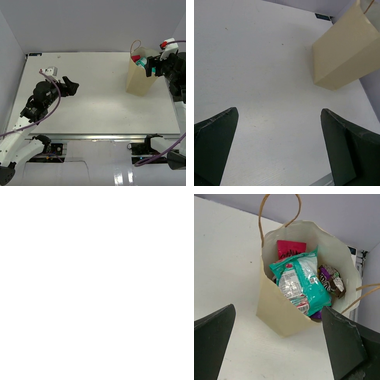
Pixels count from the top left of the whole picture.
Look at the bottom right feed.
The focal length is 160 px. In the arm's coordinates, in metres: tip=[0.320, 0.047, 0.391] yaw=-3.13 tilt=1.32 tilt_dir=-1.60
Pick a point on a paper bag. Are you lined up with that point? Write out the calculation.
Paper bag: pixel (269, 301)
Spot straight below the gripper: (266, 347)
Error right in the picture ≈ -0.003 m
Error up in the picture ≈ 0.074 m
Picture right, in the arm's axes = (cos(yaw), sin(yaw)) = (cos(-3.13), sin(-3.13)) = (-1.000, -0.012)
Picture up, in the arm's axes = (-sin(yaw), cos(yaw)) = (0.012, -1.000)
Move = error right × picture right + error up × picture up = -0.003 × (-1.000, -0.012) + 0.074 × (0.012, -1.000) = (0.004, -0.074) m
Target = tip + move = (0.320, 0.047) + (0.004, -0.074) = (0.324, -0.027) m
Distance to move = √(0.004² + (-0.074)²) = 0.074 m
Lined up (within 0.02 m)? 0.074 ≥ 0.02, so no
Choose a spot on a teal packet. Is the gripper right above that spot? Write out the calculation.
Teal packet: pixel (299, 286)
Spot straight below the gripper: (266, 347)
Error right in the picture ≈ 0.061 m
Error up in the picture ≈ 0.114 m
Picture right, in the arm's axes = (cos(yaw), sin(yaw)) = (cos(-3.13), sin(-3.13)) = (-1.000, -0.012)
Picture up, in the arm's axes = (-sin(yaw), cos(yaw)) = (0.012, -1.000)
Move = error right × picture right + error up × picture up = 0.061 × (-1.000, -0.012) + 0.114 × (0.012, -1.000) = (-0.060, -0.115) m
Target = tip + move = (0.320, 0.047) + (-0.060, -0.115) = (0.260, -0.068) m
Distance to move = √((-0.060)² + (-0.115)²) = 0.130 m
Lined up (within 0.02 m)? 0.130 ≥ 0.02, so no
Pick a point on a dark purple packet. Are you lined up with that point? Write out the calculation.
Dark purple packet: pixel (330, 280)
Spot straight below the gripper: (266, 347)
Error right in the picture ≈ 0.135 m
Error up in the picture ≈ 0.131 m
Picture right, in the arm's axes = (cos(yaw), sin(yaw)) = (cos(-3.13), sin(-3.13)) = (-1.000, -0.012)
Picture up, in the arm's axes = (-sin(yaw), cos(yaw)) = (0.012, -1.000)
Move = error right × picture right + error up × picture up = 0.135 × (-1.000, -0.012) + 0.131 × (0.012, -1.000) = (-0.133, -0.133) m
Target = tip + move = (0.320, 0.047) + (-0.133, -0.133) = (0.187, -0.086) m
Distance to move = √((-0.133)² + (-0.133)²) = 0.188 m
Lined up (within 0.02 m)? 0.188 ≥ 0.02, so no
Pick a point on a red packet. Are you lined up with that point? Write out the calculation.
Red packet: pixel (291, 250)
Spot straight below the gripper: (266, 347)
Error right in the picture ≈ 0.043 m
Error up in the picture ≈ 0.204 m
Picture right, in the arm's axes = (cos(yaw), sin(yaw)) = (cos(-3.13), sin(-3.13)) = (-1.000, -0.012)
Picture up, in the arm's axes = (-sin(yaw), cos(yaw)) = (0.012, -1.000)
Move = error right × picture right + error up × picture up = 0.043 × (-1.000, -0.012) + 0.204 × (0.012, -1.000) = (-0.041, -0.205) m
Target = tip + move = (0.320, 0.047) + (-0.041, -0.205) = (0.279, -0.158) m
Distance to move = √((-0.041)² + (-0.205)²) = 0.209 m
Lined up (within 0.02 m)? 0.209 ≥ 0.02, so no
